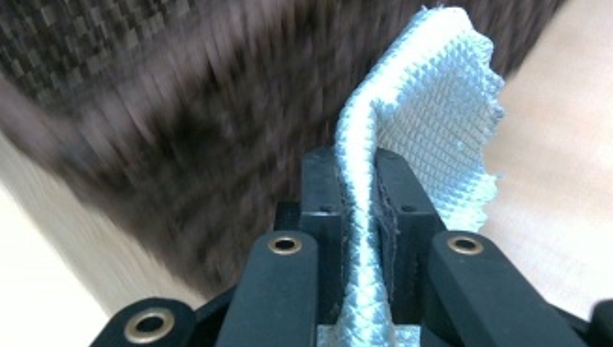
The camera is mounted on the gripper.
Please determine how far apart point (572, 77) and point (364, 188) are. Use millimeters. approximately 187 millimeters
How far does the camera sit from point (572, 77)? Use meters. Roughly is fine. approximately 0.21 meters
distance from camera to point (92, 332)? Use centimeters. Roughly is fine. approximately 19 centimeters
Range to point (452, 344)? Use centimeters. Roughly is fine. approximately 6 centimeters
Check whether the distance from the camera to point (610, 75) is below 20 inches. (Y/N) Y
